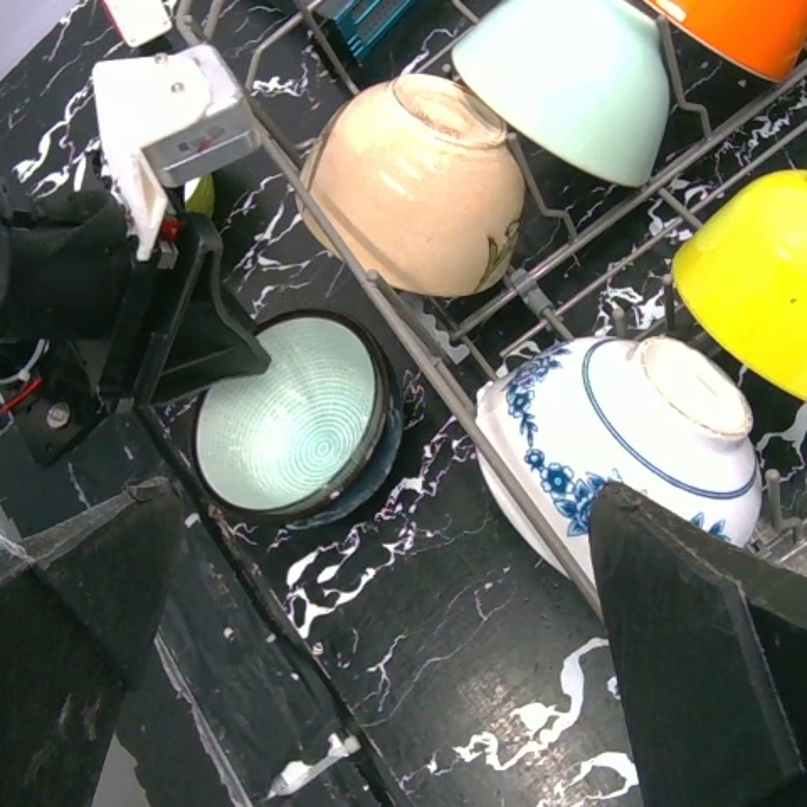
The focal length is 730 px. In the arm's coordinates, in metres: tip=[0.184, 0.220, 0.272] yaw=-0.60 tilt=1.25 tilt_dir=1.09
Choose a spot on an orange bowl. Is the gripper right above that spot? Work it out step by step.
Orange bowl: pixel (750, 32)
Spot straight below the gripper: (571, 606)
Error right in the image ≈ 0.118 m
Error up in the image ≈ 0.239 m
Image right, in the arm's axes = (cos(yaw), sin(yaw)) = (cos(-0.60), sin(-0.60)) = (0.825, -0.565)
Image up, in the arm's axes = (-sin(yaw), cos(yaw)) = (0.565, 0.825)
Move = error right × image right + error up × image up = 0.118 × (0.825, -0.565) + 0.239 × (0.565, 0.825) = (0.232, 0.131) m
New position = tip + move = (0.184, 0.220) + (0.232, 0.131) = (0.416, 0.351) m
Distance to move = √(0.232² + 0.131²) = 0.266 m
Lined up (within 0.02 m)? 0.266 ≥ 0.02, so no
